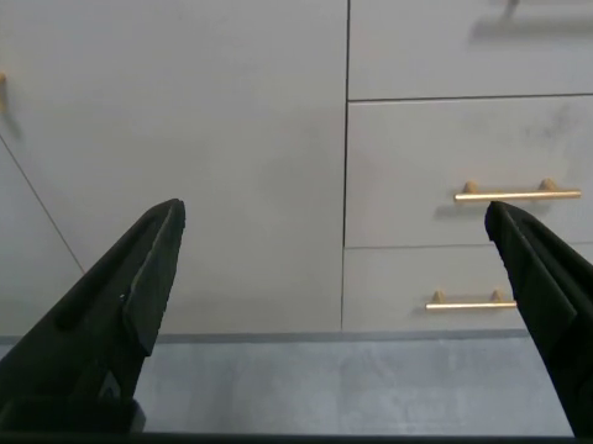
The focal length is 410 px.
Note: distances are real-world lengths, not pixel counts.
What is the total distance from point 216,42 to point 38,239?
399 millimetres

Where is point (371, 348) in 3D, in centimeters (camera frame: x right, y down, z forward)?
(13.7, 23.1, 73.1)

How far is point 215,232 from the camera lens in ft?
1.767

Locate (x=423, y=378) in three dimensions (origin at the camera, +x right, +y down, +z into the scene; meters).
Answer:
(0.219, 0.270, 0.690)

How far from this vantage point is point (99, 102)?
1.384 ft

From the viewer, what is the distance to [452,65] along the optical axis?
382 millimetres

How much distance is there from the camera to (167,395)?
72.6 centimetres

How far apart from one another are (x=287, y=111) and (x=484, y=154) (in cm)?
22.6

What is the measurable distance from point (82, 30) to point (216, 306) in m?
0.426

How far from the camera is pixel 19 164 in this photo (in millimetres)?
482

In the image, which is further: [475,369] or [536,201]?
[475,369]

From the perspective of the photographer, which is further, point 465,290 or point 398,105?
point 465,290

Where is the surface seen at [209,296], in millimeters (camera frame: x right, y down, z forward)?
(-135, 117, 638)

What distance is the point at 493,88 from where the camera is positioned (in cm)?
39.7

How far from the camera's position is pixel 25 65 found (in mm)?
399

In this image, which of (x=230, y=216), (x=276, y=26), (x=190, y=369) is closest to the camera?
(x=276, y=26)

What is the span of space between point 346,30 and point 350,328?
1.541 ft

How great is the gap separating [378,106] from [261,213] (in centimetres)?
19.6

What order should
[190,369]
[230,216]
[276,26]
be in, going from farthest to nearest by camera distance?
[190,369] → [230,216] → [276,26]

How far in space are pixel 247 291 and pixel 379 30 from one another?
16.19 inches

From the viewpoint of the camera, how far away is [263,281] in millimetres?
604

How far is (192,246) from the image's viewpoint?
56.1cm
